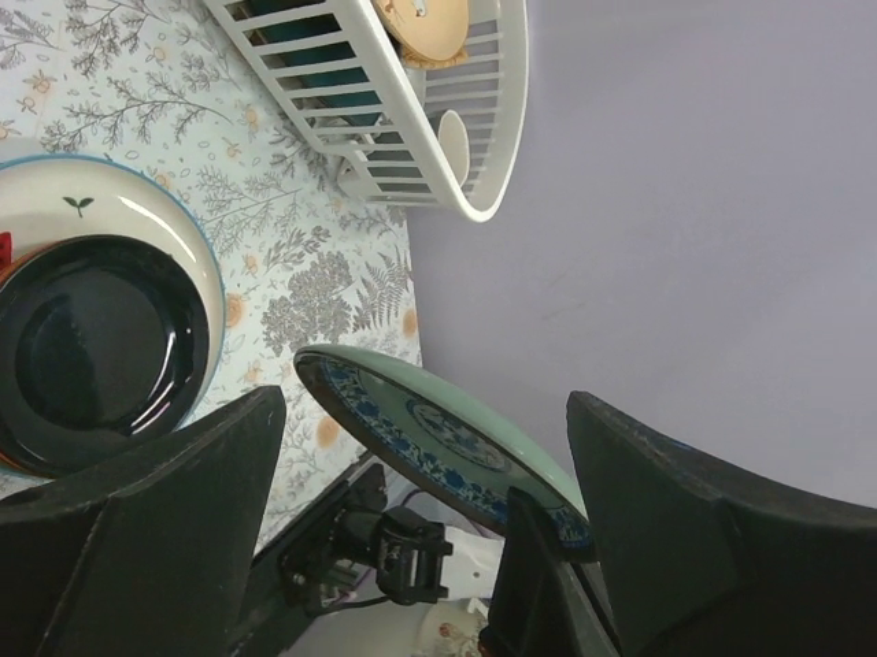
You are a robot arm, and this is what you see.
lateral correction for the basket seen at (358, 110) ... left
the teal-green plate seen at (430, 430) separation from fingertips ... 0.11 meters
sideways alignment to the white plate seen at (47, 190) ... left by 0.23 meters
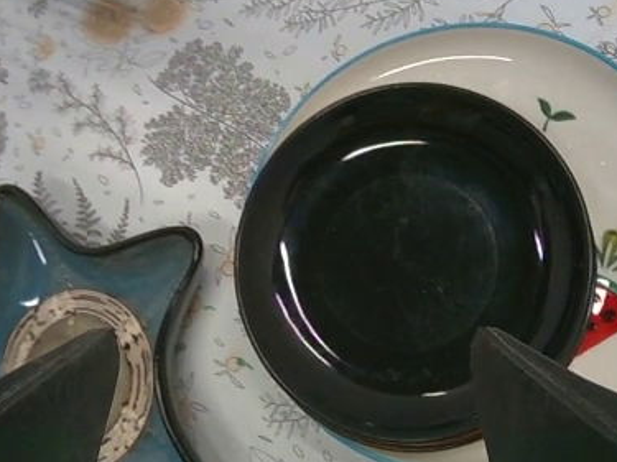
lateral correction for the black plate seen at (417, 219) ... right
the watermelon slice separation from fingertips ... 0.18 meters
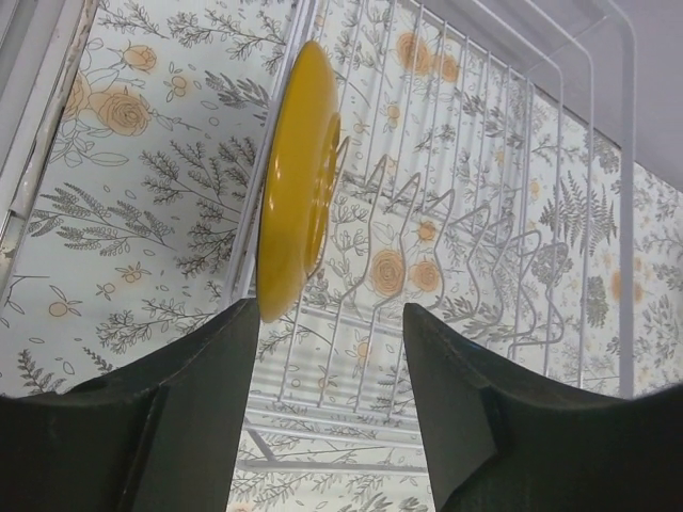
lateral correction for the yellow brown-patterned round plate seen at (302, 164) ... left
